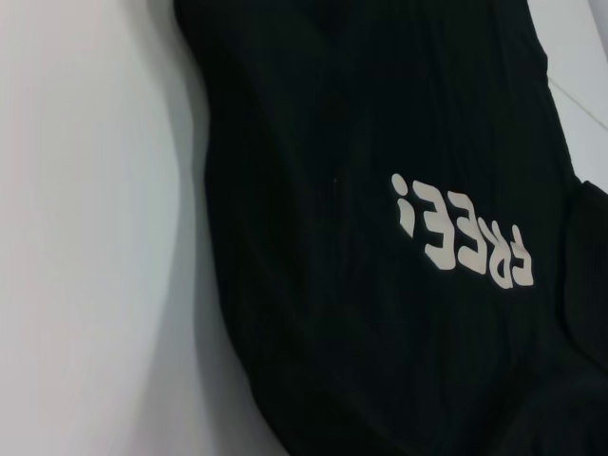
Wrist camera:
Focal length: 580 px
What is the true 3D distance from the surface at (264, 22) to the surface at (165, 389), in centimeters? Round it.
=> 15
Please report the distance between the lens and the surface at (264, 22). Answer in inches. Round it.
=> 9
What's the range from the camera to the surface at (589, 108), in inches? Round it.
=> 28
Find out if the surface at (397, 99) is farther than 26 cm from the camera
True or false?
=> true
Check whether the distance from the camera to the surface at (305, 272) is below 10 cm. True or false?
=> false
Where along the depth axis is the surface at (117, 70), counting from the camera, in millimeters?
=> 205
